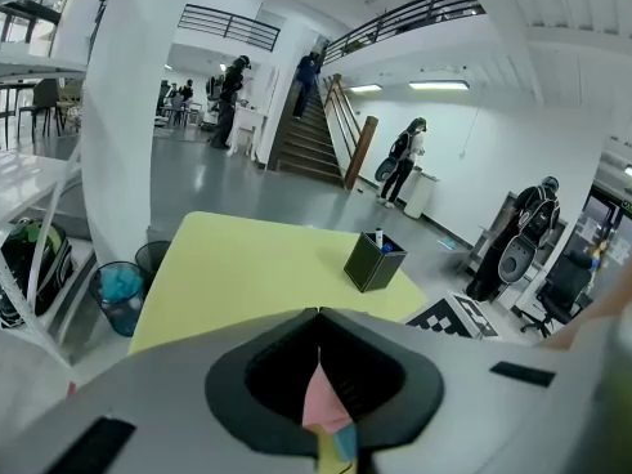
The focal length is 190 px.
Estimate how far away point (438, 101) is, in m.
2.95
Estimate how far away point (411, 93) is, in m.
3.42
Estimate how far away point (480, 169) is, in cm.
237.1
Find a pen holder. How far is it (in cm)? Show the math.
Pixel: (373, 263)
Endpoints: (352, 249), (392, 275)
Size in pixels = √((392 - 352)² + (275 - 249)²) = 48 px
Physical size ≈ 11.2 cm
Depth = focal length · physical size / size in pixels = 190 · 11.2 / 48 = 44.3 cm
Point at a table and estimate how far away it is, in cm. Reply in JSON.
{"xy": [243, 265], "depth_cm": 38.4}
